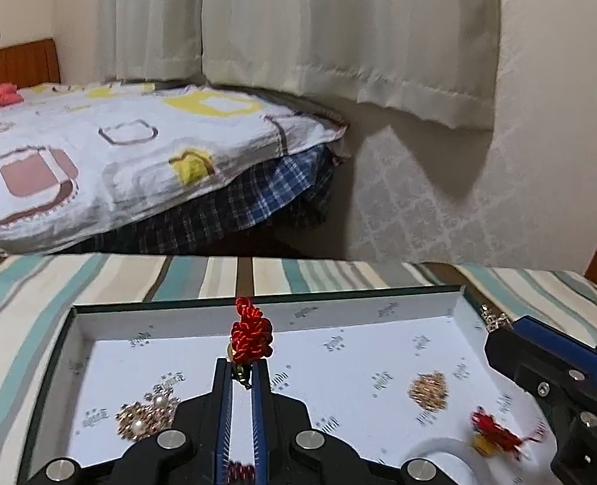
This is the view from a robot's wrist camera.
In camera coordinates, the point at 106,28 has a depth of 121.9 cm.
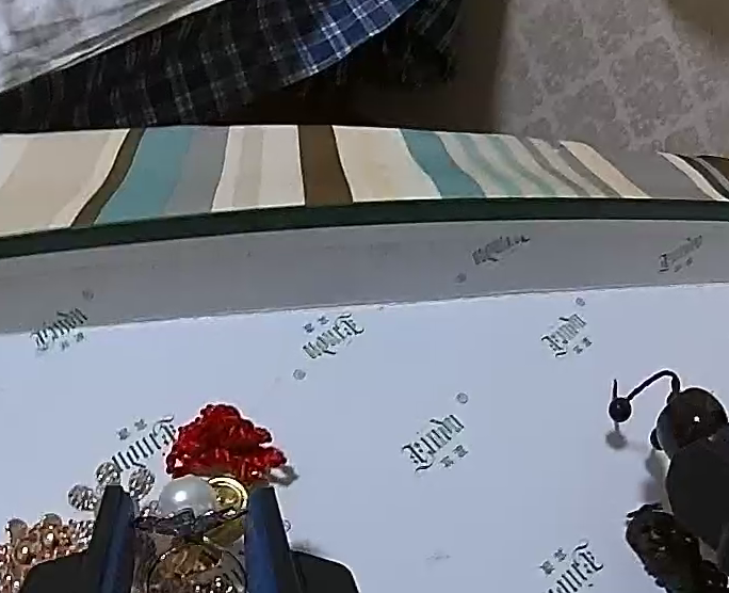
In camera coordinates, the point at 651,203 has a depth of 19.7 cm.
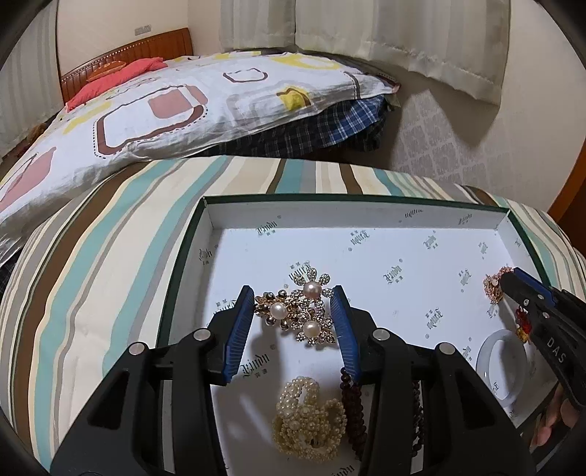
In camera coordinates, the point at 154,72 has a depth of 93.6 cm.
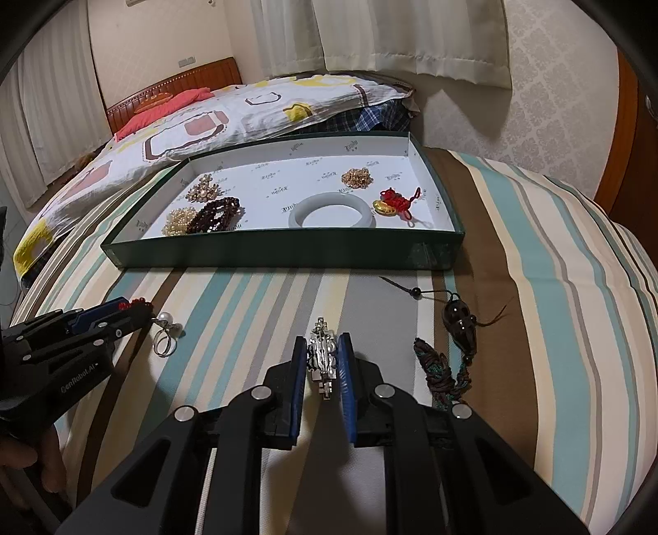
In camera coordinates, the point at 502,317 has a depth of 13.0 cm.
